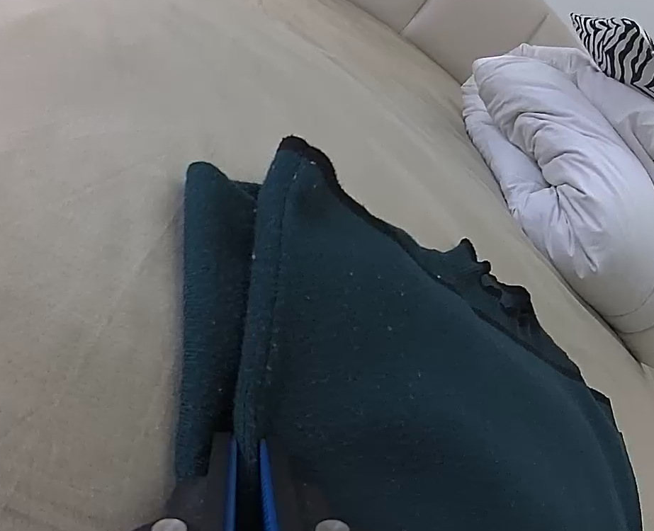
<question>How far into the scene is pixel <443, 48>, counting from the camera?</question>
<answer>1.527 m.</answer>
<question>Estimate the distance from the camera to pixel <569, 347>.</question>
<answer>I'd say 0.441 m.</answer>
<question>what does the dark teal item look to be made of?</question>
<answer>Soft fabric, looks like fleece.</answer>
<question>Which is nearer to the camera, would you say: the white duvet at <587, 177> or the teal garment at <381, 382>?</question>
<answer>It's the teal garment.</answer>
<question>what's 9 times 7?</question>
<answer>63</answer>
<question>Give an estimate of the distance between the white duvet at <587, 177> and the teal garment at <381, 382>.</question>
<answer>Approximately 0.585 m.</answer>
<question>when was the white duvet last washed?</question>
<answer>Can't tell that from a photo.</answer>
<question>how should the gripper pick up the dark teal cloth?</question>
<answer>Pinch a folded edge and lift slowly.</answer>
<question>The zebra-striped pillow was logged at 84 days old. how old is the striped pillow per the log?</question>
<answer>84 days</answer>
